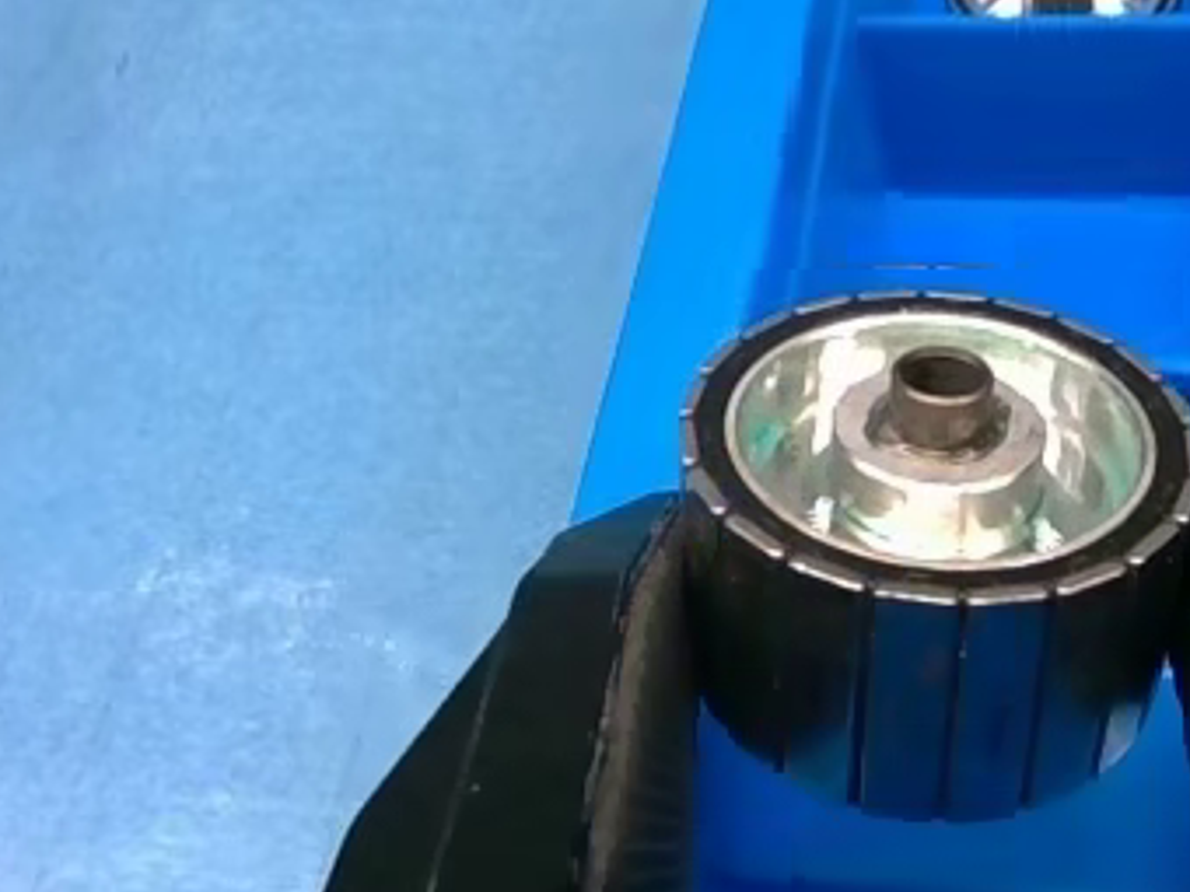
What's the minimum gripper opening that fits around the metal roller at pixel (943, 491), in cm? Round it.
3 cm or so.

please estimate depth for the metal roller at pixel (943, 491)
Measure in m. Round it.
Somewhere near 0.09 m.

